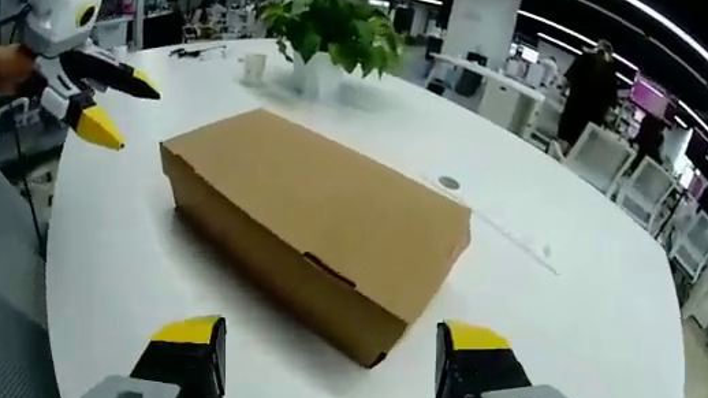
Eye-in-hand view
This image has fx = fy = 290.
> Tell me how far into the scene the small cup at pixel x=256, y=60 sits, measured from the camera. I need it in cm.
It's about 76.0 cm away.
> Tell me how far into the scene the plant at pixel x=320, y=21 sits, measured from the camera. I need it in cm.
It's about 58.7 cm away.
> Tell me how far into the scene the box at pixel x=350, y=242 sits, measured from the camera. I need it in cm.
It's about 19.9 cm away.
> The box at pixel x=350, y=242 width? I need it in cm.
Close to 16.5 cm.
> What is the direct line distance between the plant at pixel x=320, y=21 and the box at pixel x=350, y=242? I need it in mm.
That's roughly 572 mm.
